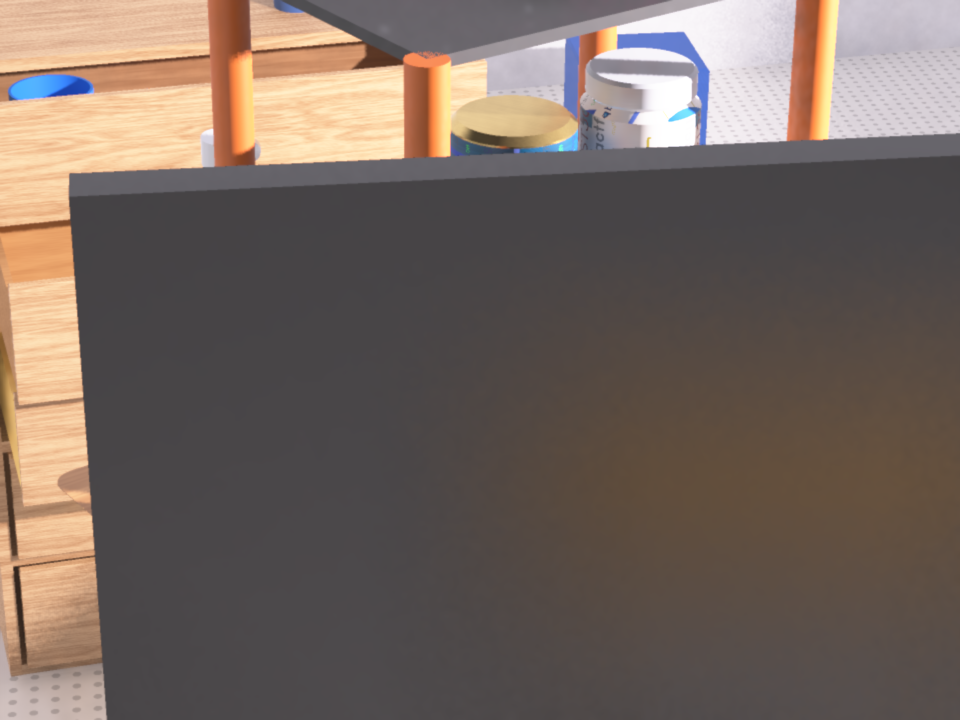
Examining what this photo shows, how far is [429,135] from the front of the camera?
1100 mm

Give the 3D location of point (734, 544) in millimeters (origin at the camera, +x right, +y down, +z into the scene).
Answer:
(93, 68, 897)

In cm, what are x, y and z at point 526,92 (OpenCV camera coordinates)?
(8.8, -50.7, 465.0)

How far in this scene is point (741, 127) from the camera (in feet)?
14.76

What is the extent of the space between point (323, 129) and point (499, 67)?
2.07 m

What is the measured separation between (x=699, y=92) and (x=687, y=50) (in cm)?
9.8

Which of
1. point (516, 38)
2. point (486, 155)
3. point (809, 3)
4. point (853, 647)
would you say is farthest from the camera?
point (809, 3)

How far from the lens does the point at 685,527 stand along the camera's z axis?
2.923ft

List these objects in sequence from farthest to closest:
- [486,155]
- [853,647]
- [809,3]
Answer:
[809,3] > [853,647] > [486,155]

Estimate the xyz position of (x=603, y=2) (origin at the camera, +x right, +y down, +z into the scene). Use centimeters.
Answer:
(5.9, -17.0, 116.7)

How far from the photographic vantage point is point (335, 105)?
2593 millimetres

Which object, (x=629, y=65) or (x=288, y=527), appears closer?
(x=288, y=527)

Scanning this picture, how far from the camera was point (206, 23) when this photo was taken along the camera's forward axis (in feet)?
8.77

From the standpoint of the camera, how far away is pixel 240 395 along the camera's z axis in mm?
842

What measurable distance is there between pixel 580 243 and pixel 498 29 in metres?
0.32

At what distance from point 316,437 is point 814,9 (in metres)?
0.48

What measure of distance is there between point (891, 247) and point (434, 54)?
1.030ft

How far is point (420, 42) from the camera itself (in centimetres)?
111.5

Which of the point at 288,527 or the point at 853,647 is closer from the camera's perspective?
the point at 288,527

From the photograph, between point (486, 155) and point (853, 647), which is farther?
point (853, 647)

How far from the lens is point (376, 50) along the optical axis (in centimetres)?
285.9

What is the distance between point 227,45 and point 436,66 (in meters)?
0.18

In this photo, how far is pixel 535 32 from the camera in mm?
1128
